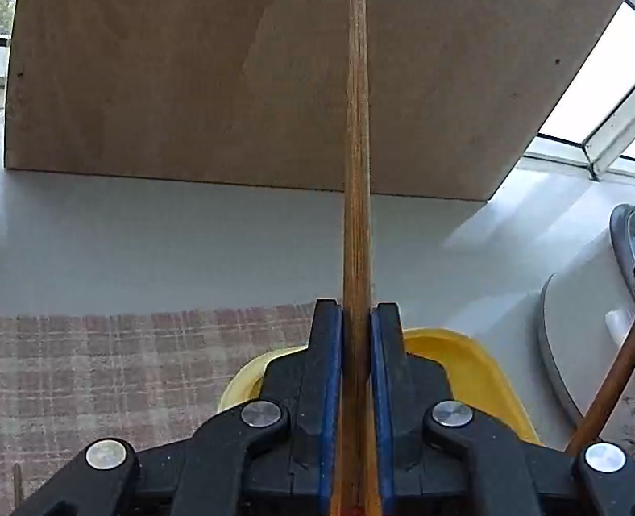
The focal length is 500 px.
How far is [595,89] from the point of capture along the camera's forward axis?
2.464 feet

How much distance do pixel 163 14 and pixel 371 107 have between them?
0.205 metres

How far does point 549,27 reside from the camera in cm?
42.0

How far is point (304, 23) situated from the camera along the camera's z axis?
0.336 metres

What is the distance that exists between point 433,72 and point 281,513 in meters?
0.416

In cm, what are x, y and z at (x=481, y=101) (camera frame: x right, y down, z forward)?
(16.7, -15.8, 46.9)

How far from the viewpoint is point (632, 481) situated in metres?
0.060

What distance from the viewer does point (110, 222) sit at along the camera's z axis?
356mm

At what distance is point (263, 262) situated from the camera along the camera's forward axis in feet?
1.321

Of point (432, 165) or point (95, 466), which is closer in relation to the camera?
point (95, 466)

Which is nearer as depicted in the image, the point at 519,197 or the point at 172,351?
the point at 172,351

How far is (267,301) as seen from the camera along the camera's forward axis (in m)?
0.381

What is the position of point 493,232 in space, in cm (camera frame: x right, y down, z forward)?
(21.7, -2.8, 58.5)

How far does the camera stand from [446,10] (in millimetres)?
366

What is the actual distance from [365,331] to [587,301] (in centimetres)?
37.5

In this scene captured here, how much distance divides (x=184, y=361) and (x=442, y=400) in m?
0.260

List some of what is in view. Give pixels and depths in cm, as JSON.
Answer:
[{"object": "yellow container", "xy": [479, 390], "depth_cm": 24.0}, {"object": "wooden chopstick", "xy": [355, 166], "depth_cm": 13.7}]

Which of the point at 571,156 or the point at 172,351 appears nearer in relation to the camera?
the point at 172,351
